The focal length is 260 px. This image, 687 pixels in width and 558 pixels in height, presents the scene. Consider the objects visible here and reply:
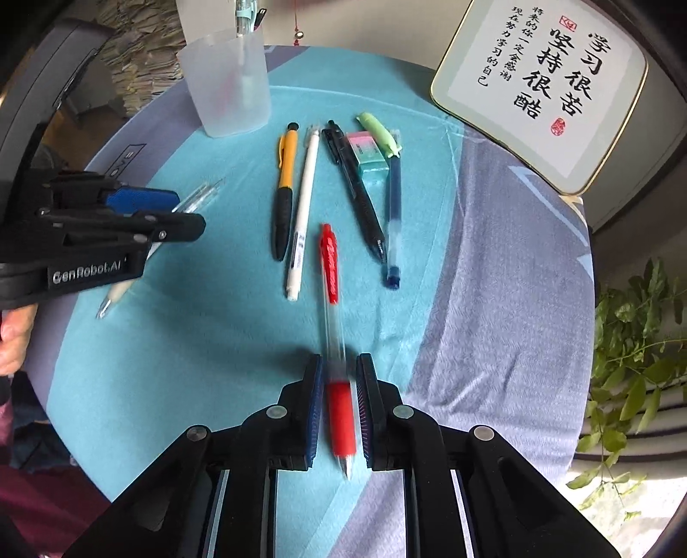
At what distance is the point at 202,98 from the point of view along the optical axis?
152 mm

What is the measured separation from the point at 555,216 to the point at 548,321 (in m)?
0.11

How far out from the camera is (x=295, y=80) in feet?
0.77

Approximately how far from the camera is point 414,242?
158 millimetres

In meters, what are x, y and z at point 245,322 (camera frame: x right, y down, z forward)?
(-0.052, 0.016, 0.138)

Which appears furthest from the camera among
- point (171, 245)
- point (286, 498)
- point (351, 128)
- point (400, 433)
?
point (351, 128)

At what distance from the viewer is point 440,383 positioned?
12.8cm

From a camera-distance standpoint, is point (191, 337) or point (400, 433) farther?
point (191, 337)

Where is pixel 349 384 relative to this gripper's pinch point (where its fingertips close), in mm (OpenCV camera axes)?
(3, 9, -4)

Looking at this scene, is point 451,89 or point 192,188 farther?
point 451,89

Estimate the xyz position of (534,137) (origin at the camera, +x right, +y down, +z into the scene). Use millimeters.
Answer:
(189, -152, 173)

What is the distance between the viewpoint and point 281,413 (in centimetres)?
7.3

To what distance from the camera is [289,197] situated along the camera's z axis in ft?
0.53

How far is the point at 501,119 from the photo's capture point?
185 millimetres

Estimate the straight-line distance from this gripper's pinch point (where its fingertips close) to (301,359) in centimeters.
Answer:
2.2

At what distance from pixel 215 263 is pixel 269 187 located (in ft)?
0.22

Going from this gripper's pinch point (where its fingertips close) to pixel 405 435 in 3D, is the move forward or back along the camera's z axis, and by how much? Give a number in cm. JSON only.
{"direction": "back", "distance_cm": 6.3}

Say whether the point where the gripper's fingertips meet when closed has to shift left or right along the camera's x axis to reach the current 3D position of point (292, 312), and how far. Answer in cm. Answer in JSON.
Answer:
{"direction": "left", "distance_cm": 2.8}

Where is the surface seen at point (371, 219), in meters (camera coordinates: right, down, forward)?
(0.018, -0.045, 0.155)

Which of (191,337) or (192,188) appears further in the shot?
(192,188)

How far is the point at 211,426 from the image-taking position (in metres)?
0.12

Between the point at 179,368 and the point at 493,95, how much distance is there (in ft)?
1.13

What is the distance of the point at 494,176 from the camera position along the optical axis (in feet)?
0.60

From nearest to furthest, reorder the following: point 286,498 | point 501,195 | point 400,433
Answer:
point 400,433, point 286,498, point 501,195

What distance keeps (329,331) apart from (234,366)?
0.181ft

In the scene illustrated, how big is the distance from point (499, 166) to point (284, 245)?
201mm

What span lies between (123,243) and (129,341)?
89 millimetres
